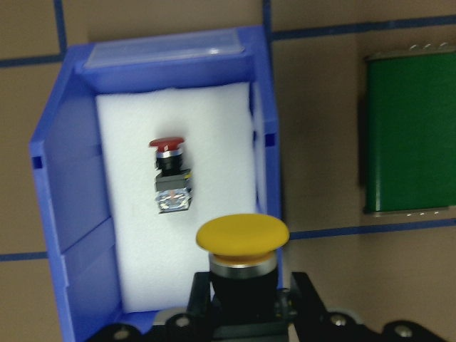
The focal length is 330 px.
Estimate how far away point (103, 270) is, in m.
0.368
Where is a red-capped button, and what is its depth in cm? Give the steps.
Pixel: (165, 144)
Endpoints: (153, 146), (183, 141)
Span in the image = sqrt((183 - 153)**2 + (146 - 141)**2) = 30 px
Actual span ~ 3.2 cm
Distance = focal length * actual span / span in the image = 330 * 3.2 / 30 = 35.2 cm
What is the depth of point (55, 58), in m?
0.384
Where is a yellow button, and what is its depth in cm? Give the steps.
Pixel: (241, 234)
Endpoints: (197, 235), (288, 235)
Span in the image = 288 - 197 = 91 px
Actual span ~ 4.3 cm
Distance = focal length * actual span / span in the image = 330 * 4.3 / 91 = 15.6 cm
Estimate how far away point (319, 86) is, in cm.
38.7
